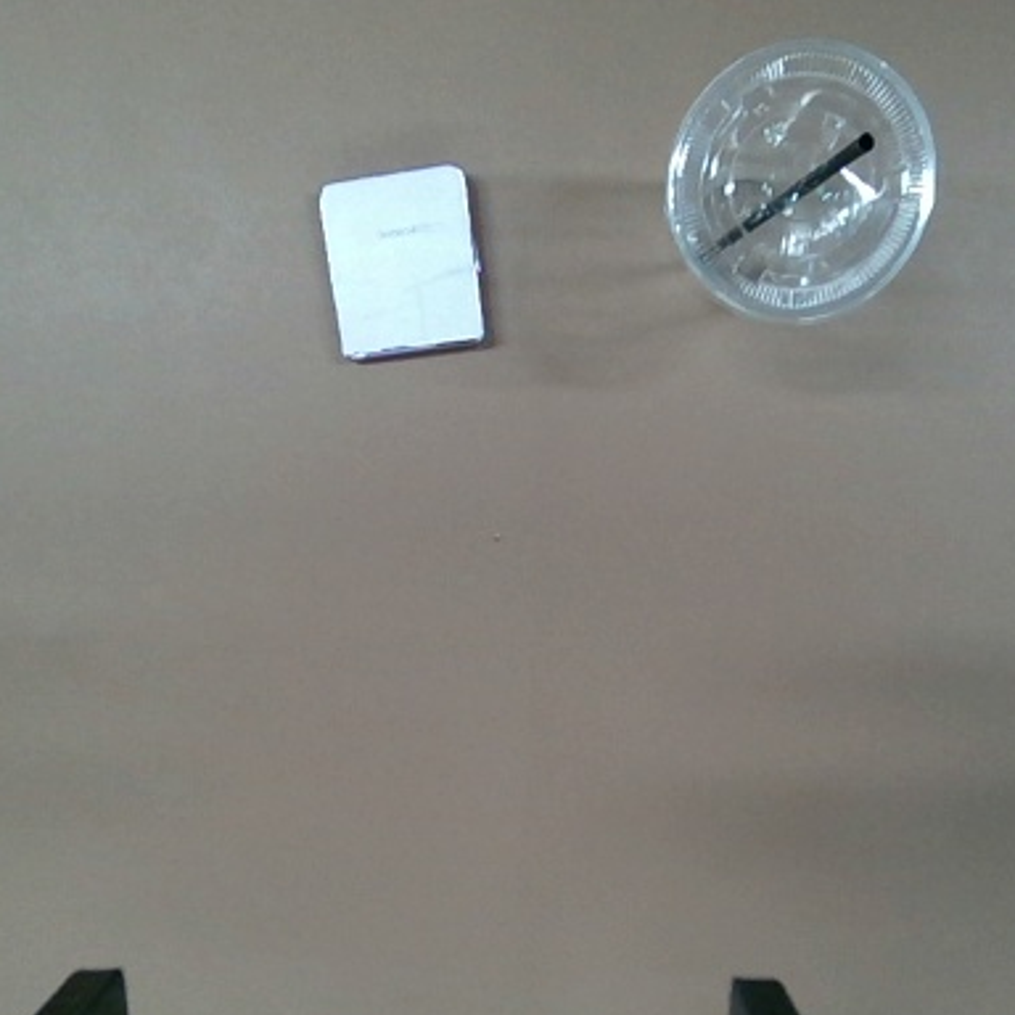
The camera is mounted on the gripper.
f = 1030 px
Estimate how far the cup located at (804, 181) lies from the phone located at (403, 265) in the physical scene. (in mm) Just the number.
217
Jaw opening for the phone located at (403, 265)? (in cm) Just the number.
7.8
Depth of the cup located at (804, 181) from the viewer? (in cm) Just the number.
37.2
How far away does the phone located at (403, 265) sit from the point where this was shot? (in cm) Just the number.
51.5
